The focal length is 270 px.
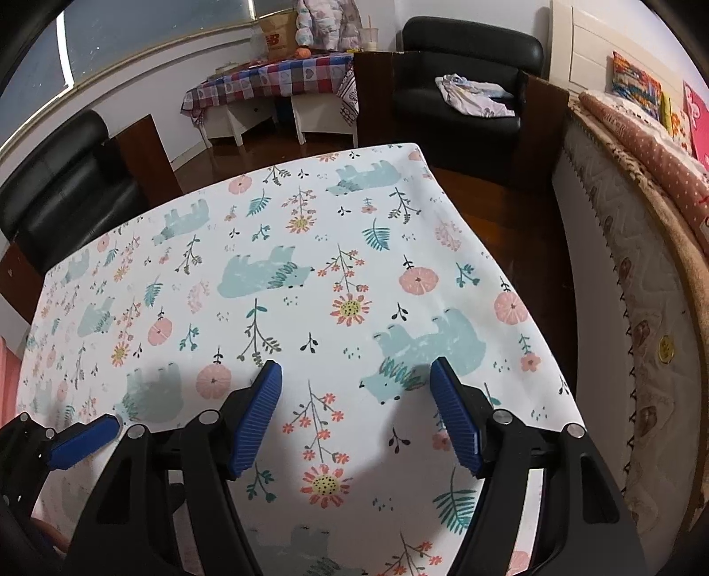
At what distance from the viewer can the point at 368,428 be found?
111mm

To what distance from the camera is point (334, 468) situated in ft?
0.331

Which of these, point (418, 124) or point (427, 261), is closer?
point (427, 261)

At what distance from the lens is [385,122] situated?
41.63 inches

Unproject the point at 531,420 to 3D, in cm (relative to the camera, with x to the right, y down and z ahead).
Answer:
(8.4, 6.1, 10.0)

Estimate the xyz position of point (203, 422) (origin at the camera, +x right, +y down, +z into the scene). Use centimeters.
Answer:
(-4.8, 4.2, 7.0)

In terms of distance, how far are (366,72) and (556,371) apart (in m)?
1.245

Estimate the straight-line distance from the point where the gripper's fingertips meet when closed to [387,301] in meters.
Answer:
0.041

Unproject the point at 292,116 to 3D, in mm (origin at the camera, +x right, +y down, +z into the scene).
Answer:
(-482, -1341, 1738)

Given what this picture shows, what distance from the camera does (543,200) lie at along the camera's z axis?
96.6 cm

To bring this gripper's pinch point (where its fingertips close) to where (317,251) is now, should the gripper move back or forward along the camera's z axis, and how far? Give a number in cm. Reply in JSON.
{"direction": "forward", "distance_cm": 4.9}

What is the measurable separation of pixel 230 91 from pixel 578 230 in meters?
1.862

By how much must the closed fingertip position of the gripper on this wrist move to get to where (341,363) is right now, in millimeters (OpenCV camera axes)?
(-8, -1, 2)

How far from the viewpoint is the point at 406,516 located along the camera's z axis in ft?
0.278

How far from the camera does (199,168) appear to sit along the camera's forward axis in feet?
4.755

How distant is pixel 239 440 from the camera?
69mm

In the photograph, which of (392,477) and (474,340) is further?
(474,340)

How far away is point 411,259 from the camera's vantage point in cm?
16.7

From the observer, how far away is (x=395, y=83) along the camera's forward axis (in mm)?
906

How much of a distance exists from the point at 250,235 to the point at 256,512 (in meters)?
0.182

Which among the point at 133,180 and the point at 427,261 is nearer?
the point at 427,261

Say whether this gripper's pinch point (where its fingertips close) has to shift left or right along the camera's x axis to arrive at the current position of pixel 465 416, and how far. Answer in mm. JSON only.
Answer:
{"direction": "right", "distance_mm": 35}

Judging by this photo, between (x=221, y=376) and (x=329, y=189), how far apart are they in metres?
0.167

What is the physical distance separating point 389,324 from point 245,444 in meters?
0.094

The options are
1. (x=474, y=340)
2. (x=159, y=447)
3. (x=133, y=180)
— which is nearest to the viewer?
(x=159, y=447)

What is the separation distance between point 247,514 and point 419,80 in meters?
1.541

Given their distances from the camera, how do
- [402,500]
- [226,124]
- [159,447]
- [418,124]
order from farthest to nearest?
[226,124] > [418,124] > [402,500] > [159,447]
